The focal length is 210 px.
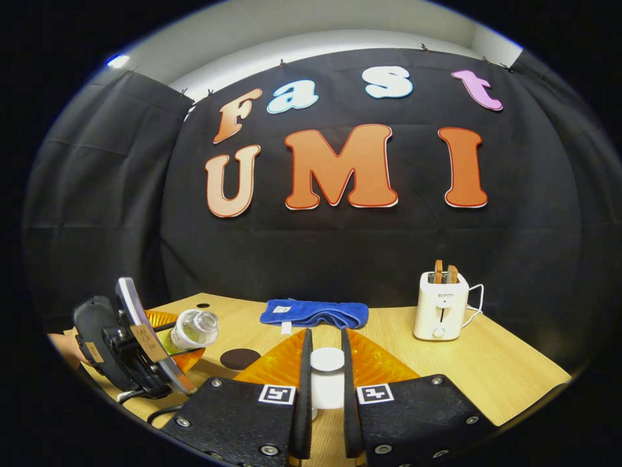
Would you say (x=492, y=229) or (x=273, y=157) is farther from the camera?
(x=273, y=157)

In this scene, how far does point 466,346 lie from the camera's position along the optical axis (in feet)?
0.964

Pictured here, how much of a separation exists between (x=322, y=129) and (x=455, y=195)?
0.495 metres

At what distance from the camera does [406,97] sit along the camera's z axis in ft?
1.714

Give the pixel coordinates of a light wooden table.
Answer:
[490,370]

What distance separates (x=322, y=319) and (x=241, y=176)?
62.2 cm

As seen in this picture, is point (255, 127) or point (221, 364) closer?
point (221, 364)

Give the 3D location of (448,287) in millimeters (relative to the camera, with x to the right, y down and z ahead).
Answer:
(293, 130, 358)

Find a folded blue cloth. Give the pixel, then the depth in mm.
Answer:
[315, 312], 531 mm

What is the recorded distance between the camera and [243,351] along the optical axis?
38.4 centimetres

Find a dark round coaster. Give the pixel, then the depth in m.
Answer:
[240,358], 0.354 m

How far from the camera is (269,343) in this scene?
43.0 cm

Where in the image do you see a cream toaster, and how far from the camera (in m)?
(441, 314), 0.346 m

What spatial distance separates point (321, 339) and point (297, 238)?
354 millimetres

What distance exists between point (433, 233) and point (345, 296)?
35.3 cm

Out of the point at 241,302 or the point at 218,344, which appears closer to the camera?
the point at 218,344

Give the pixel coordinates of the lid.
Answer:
(327, 359)

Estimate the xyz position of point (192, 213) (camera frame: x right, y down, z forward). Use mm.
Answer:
(-537, -104, 815)

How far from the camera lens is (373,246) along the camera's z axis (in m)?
0.585

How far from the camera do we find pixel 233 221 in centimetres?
73.1

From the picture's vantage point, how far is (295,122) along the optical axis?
668 mm

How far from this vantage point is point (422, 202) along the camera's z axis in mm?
524
